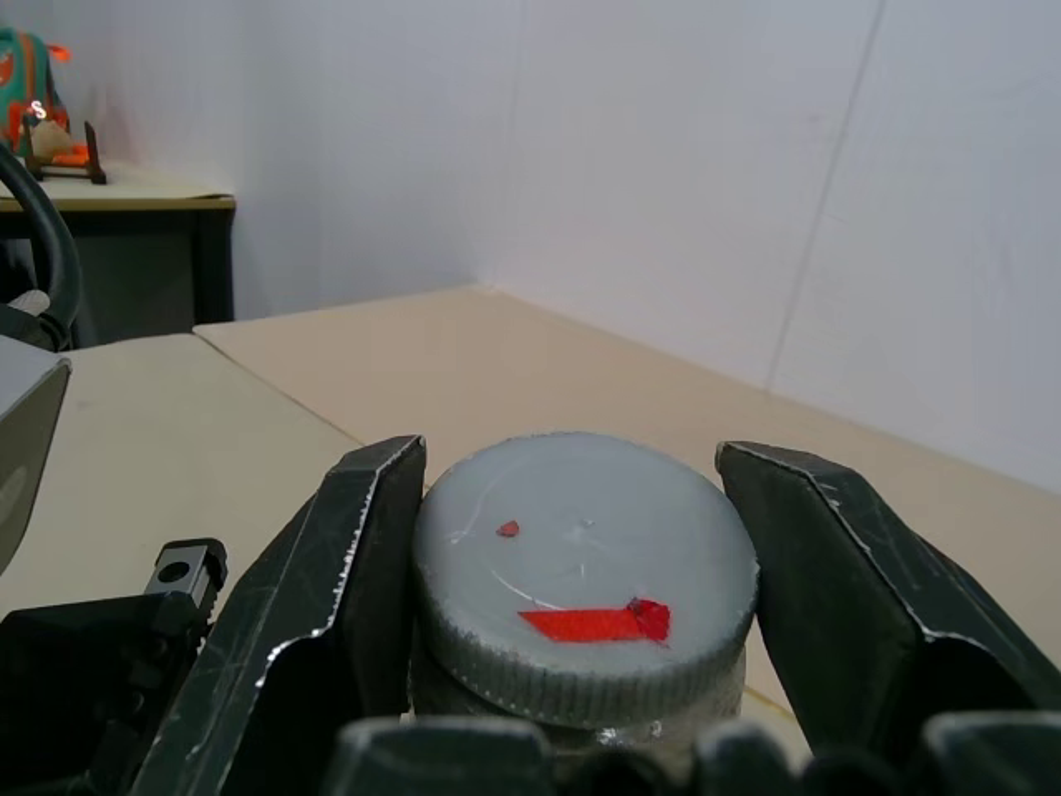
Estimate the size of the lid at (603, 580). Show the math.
Real span ≈ 4.0 cm
Edge pixels: (420, 580), (755, 580)
Span in the image = 755 − 420 = 335 px
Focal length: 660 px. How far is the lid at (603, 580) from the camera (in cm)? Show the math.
Distance = focal length × real span / span in the image = 660 × 4.0 / 335 = 7.9 cm
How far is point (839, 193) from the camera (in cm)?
63.5
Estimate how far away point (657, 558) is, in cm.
8.0
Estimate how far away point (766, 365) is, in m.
0.70
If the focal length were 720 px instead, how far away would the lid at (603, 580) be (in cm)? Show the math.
Distance = focal length × real span / span in the image = 720 × 4.0 / 335 = 8.6 cm
